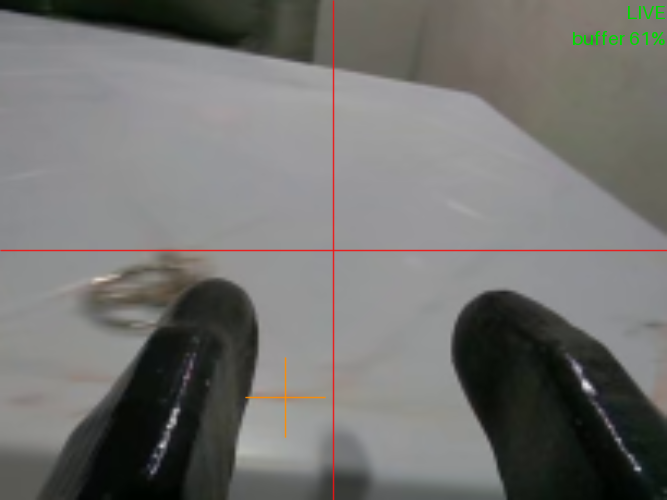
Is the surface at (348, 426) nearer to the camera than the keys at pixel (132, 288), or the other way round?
The surface at (348, 426).

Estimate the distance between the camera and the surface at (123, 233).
28.2 cm.

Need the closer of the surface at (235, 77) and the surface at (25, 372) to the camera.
The surface at (25, 372).

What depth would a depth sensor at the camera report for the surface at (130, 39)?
77.4 cm.

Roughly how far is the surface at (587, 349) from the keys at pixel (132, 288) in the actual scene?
20.4 cm.

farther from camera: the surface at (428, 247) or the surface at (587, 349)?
The surface at (428, 247).

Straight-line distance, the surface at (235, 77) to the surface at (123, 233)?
48.1 cm.

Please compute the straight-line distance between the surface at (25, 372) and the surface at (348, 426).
11.2 cm.

